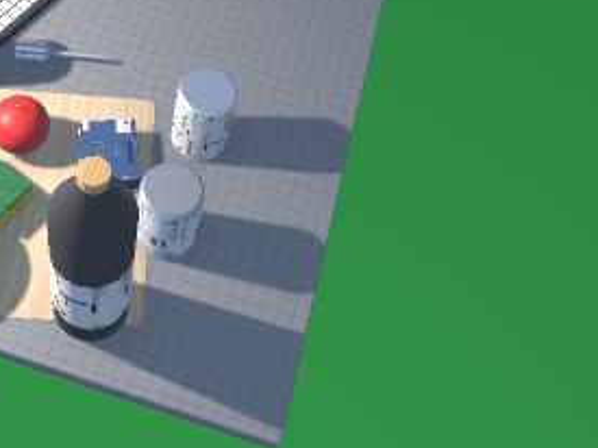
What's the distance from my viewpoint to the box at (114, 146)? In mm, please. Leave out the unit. 1095
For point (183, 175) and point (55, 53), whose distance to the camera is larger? point (55, 53)
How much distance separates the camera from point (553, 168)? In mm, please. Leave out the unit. 2426
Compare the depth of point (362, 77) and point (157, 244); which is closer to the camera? point (157, 244)
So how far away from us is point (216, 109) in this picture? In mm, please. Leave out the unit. 1056
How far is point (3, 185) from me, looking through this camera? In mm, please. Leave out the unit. 1030
